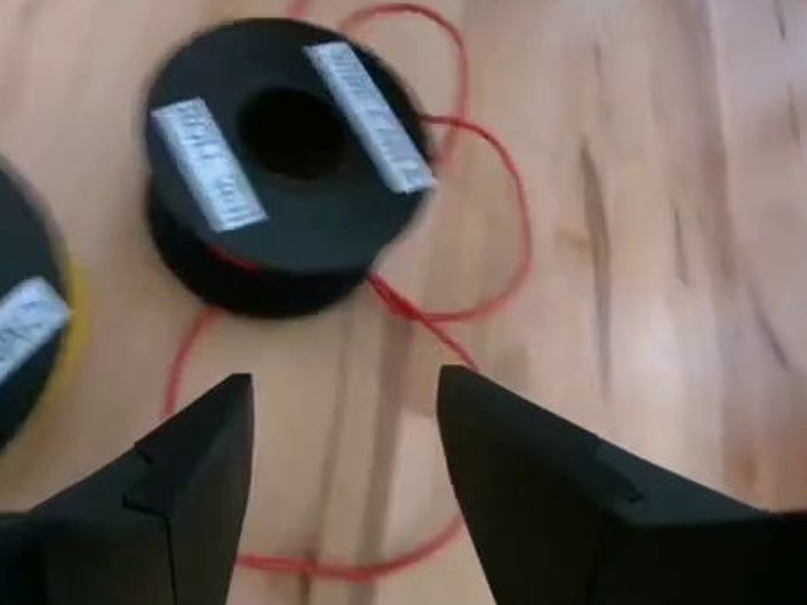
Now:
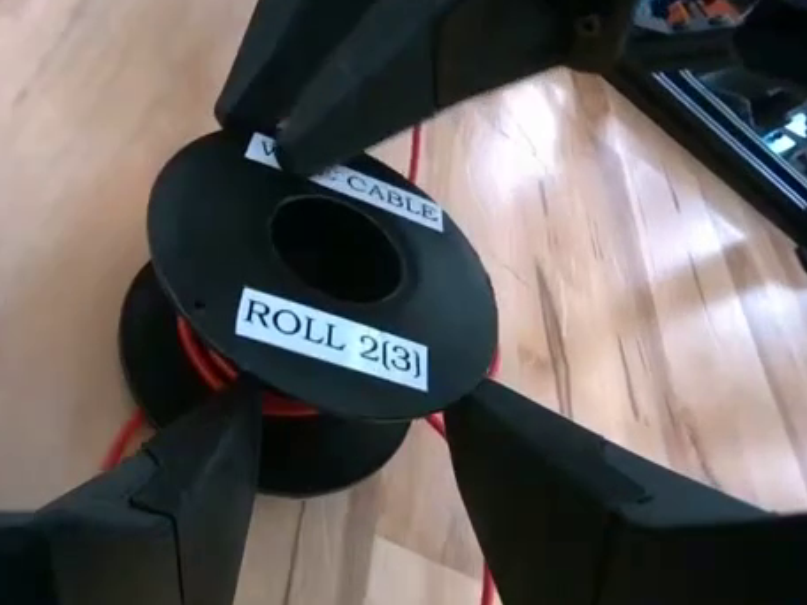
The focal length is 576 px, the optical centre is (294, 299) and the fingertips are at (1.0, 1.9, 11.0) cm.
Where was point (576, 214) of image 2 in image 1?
[637, 74]
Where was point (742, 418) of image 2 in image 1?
out of view
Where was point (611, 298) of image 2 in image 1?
[669, 159]
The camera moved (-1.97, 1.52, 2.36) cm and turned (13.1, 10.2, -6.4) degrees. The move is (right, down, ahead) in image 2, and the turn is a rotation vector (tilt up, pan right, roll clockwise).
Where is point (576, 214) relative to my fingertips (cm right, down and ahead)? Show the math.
Match in image 1: (637, 74)
Lens distortion: small
Without the rotation = (637, 74) rotated by (-13.1, -10.2, 6.4) degrees = (510, 256)
Parallax in x = 510 - 576 = -66 px
Pixels from centre = 510 - 294 = 216 px
Depth = (focal length * move right - pixels from centre * move ahead) / parallax = (576 * (-1.97) - 216 * 2.36) / (-66) = (-1134.72 - 509.76) / (-66) = -1644.48 / (-66) = 24.9 cm
Right of the camera = (x - centre x) * depth / focal length = (576 - 294) * 24.9 / 576 = 12.2 cm
Down from the camera = (y - centre y) * depth / focal length = (214 - 299) * 24.9 / 576 = -3.7 cm
From the fingertips = (right, down, depth) - fingertips = (12.2, -3.7, 24.9) - (1.0, 1.9, 11.0) = (11.2, -5.6, 13.9) cm
Between the fingers? no
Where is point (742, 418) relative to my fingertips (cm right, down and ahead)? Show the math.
Match in image 1: out of view, so can't triangulate
Depth by eye ≈ 24.9 cm
Right of the camera ≈ 19.7 cm
Down from the camera ≈ 5.2 cm
From the fingertips = (right, down, depth) - fingertips = (19.7, 5.2, 24.9) - (1.0, 1.9, 11.0) = (18.7, 3.3, 13.9) cm
Between the fingers? no
